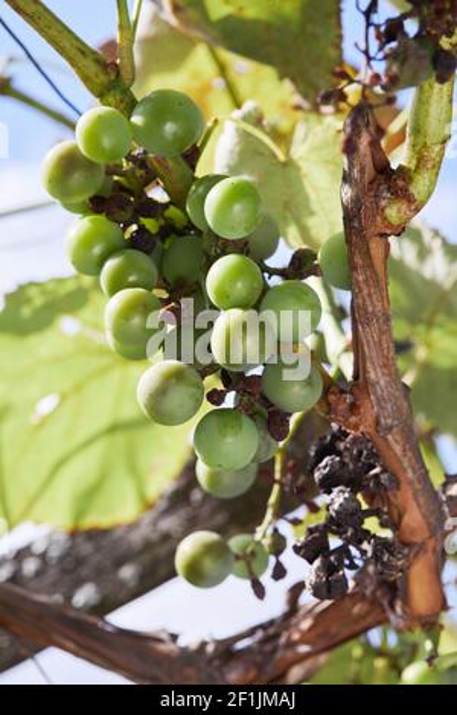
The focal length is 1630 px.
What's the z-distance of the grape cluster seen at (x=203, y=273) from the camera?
The depth is 13.7 inches.

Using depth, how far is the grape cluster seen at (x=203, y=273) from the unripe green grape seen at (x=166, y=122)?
Roughly 1.3 inches in a straight line.

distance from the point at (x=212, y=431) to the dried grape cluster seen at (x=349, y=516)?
About 1.6 inches.

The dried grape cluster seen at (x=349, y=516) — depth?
Somewhere near 13.8 inches.

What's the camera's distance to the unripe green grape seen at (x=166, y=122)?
It's 13.4 inches away.

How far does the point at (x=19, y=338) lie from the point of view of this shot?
Around 19.6 inches.

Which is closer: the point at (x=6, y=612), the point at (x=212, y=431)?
The nearer one is the point at (x=212, y=431).

